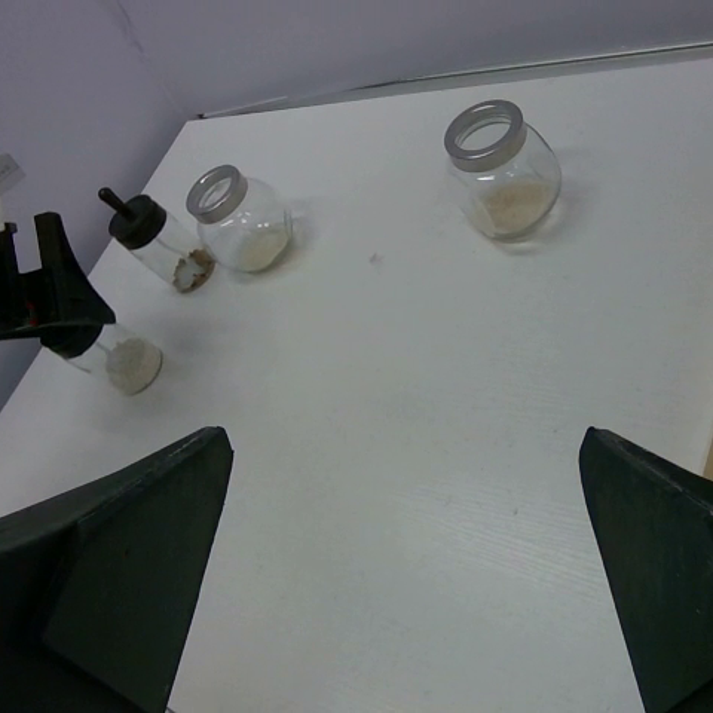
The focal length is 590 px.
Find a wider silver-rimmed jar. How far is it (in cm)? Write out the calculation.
Pixel: (504, 170)
Edges: (459, 116), (538, 222)
Span in the image = sqrt((538 - 459)^2 + (222 - 116)^2) = 132 px
Actual span ≈ 11.6 cm
Distance from the camera = focal length * actual span / span in the image = 590 * 11.6 / 132 = 51.8 cm
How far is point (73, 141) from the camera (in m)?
0.83
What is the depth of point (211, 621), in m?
0.48
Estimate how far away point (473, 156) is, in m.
0.47
